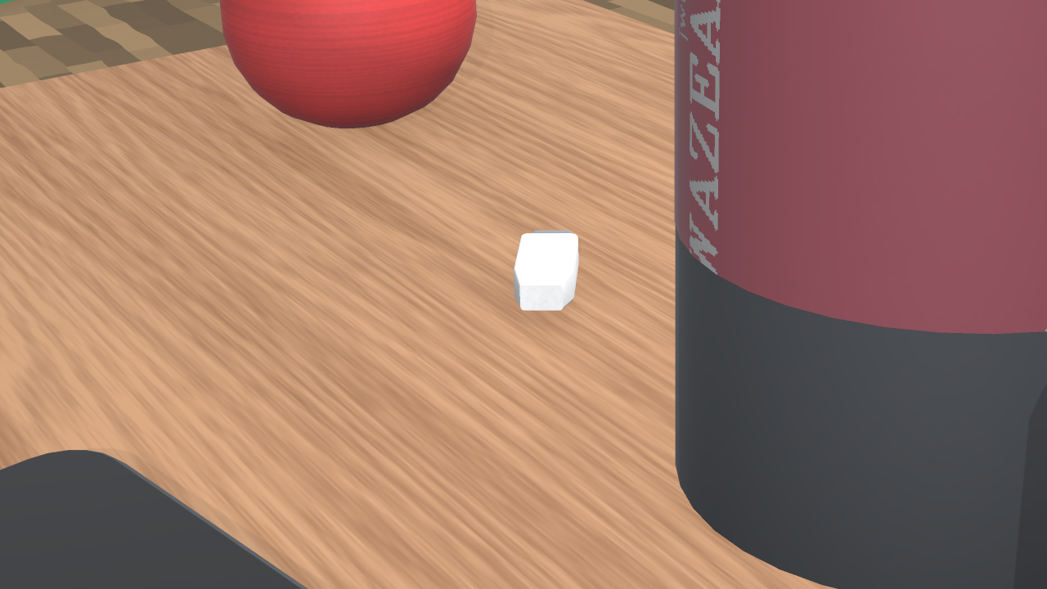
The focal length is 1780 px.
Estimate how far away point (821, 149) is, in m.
0.216
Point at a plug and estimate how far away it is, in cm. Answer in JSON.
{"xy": [545, 270], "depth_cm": 32.3}
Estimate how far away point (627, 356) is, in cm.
30.6
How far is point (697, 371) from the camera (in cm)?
24.9
